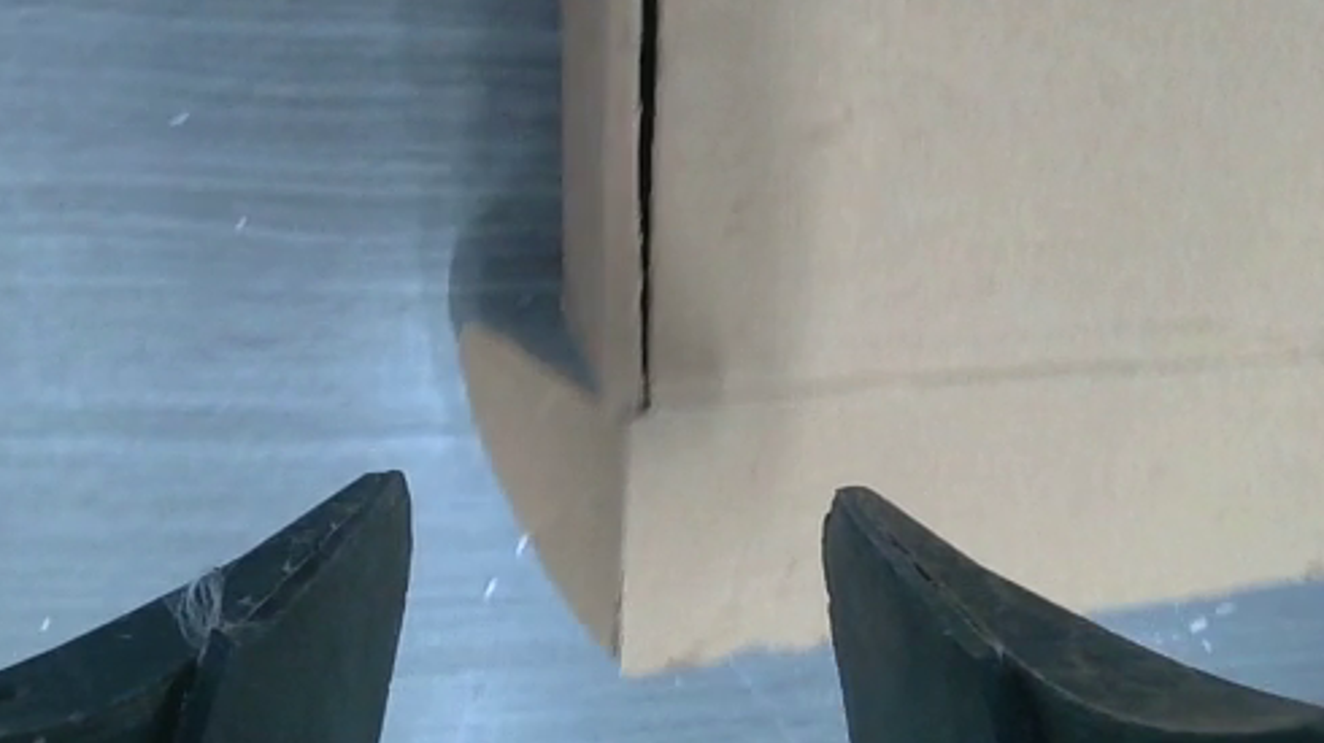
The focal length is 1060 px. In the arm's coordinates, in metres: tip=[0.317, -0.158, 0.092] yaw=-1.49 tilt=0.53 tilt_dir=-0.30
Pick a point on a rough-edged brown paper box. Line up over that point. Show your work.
Rough-edged brown paper box: pixel (1038, 55)
Going straight down, the gripper lands at: (564, 388)
Error right in the picture ≈ 0.069 m
Error up in the picture ≈ 0.057 m
Picture right, in the arm's axes = (cos(yaw), sin(yaw)) = (cos(-1.49), sin(-1.49)) = (0.081, -0.997)
Picture up, in the arm's axes = (-sin(yaw), cos(yaw)) = (0.997, 0.081)
Move = error right * picture right + error up * picture up = 0.069 * (0.081, -0.997) + 0.057 * (0.997, 0.081) = (0.062, -0.064) m
Goal = tip + move = (0.317, -0.158) + (0.062, -0.064) = (0.379, -0.222) m
Distance to move = sqrt(0.062^2 + (-0.064)^2) = 0.089 m
Lined up to begin with (within 0.02 m)? 0.089 >= 0.02, so no
